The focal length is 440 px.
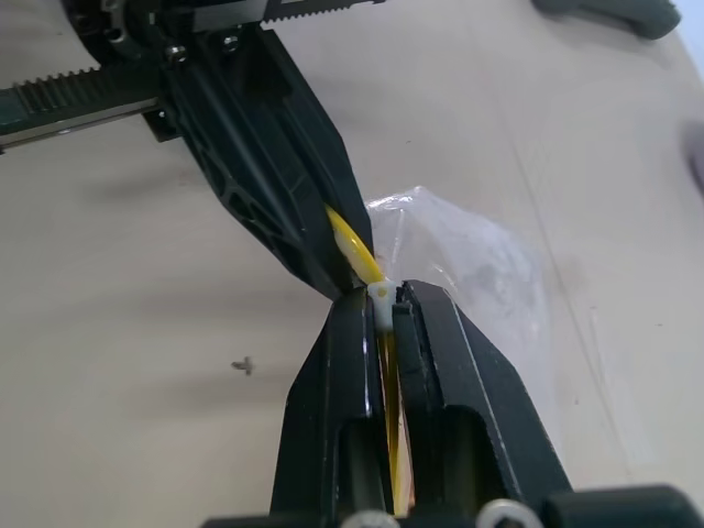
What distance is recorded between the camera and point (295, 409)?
65mm

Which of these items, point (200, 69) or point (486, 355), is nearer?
point (486, 355)

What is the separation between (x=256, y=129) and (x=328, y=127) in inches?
0.72

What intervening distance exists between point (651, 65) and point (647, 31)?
0.03 m

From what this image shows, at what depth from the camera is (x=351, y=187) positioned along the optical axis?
10.8 centimetres

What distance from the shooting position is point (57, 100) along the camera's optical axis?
9.7cm

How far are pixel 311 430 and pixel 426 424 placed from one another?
1.6 centimetres

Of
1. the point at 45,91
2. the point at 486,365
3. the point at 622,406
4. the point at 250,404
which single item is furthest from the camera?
the point at 622,406

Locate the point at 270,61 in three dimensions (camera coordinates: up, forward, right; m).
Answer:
(0.050, 0.107, -0.019)

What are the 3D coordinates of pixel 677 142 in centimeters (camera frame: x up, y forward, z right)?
(10.8, 38.4, 29.5)

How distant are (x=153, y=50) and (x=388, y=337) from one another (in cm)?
8.7

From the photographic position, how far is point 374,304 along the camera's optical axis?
8.8 cm

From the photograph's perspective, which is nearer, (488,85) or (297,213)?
(297,213)

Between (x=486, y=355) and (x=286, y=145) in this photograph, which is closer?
(x=486, y=355)

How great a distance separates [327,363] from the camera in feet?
0.23

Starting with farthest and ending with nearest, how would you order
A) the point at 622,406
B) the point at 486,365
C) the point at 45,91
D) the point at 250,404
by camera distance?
the point at 622,406 → the point at 250,404 → the point at 45,91 → the point at 486,365

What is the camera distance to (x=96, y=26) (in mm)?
103

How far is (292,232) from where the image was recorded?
0.324 ft

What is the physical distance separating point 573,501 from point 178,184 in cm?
14.7

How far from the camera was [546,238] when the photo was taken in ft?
0.83

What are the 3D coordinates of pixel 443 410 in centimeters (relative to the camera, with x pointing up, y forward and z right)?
(-2.1, 6.1, 1.4)

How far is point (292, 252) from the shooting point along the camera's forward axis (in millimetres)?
105
